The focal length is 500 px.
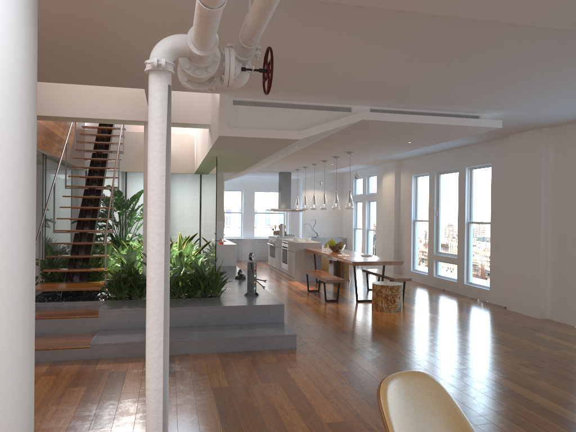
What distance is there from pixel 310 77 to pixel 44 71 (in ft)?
7.86

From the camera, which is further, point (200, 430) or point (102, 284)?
point (102, 284)

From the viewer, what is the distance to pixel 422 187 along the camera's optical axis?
1087cm

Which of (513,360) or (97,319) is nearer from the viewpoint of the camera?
(513,360)

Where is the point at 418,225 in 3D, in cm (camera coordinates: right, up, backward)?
(286, -20, -1096)

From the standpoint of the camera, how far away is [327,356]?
508 cm

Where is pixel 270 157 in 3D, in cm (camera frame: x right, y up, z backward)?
(-27, 91, -779)

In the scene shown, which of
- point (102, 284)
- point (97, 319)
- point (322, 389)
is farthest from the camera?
point (102, 284)

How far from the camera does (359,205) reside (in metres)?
14.5

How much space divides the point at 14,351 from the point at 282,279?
895 centimetres

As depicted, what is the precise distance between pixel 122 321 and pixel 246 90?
9.39 feet

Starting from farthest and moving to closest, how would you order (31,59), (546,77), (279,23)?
(546,77) > (279,23) > (31,59)

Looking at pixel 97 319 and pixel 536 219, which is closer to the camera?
pixel 97 319

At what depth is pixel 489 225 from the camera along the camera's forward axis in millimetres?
8534

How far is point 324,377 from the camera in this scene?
4446 millimetres

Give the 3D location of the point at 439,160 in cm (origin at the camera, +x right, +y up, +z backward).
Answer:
(303, 111, -997)

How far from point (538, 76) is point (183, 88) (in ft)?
11.0

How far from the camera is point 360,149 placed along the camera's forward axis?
8.22 m

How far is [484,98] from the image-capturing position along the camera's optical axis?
5329 millimetres

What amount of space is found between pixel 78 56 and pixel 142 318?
289cm

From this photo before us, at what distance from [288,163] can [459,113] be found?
17.0 feet

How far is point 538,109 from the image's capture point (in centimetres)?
583

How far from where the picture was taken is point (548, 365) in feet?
16.0
